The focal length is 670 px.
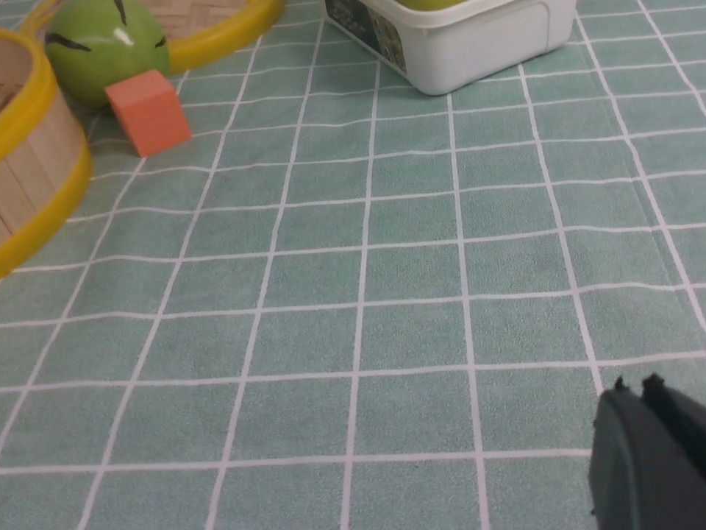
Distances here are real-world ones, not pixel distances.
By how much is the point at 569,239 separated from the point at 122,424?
0.22 m

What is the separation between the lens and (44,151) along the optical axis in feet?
1.25

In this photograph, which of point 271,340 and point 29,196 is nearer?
point 271,340

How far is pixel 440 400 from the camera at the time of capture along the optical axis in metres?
0.26

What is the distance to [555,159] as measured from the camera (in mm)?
370

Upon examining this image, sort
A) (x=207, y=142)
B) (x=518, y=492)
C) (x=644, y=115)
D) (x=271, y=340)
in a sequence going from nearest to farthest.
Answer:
(x=518, y=492), (x=271, y=340), (x=644, y=115), (x=207, y=142)

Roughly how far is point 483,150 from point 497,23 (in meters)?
0.09

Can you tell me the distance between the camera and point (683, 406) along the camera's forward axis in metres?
0.10

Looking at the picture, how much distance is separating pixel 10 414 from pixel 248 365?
10.3 centimetres

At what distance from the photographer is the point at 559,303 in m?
0.29

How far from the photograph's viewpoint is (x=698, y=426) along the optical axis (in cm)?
9.3

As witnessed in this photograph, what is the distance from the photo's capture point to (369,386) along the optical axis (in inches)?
10.79

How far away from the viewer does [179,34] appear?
1.738 ft

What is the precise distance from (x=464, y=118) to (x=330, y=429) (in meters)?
0.23

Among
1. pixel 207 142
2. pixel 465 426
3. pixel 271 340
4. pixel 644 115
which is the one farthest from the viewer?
pixel 207 142

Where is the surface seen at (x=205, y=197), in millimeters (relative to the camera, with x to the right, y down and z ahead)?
(-86, -39, 392)

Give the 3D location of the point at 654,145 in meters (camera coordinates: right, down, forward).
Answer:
(0.167, -0.066, 0.367)

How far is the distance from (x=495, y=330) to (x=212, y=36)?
358 millimetres

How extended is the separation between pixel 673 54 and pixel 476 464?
331 mm

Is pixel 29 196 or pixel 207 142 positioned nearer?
pixel 29 196

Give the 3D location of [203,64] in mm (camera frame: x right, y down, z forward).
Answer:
(-116, -155, 526)

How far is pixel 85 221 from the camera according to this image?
1.278ft

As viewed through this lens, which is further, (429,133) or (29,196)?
(429,133)
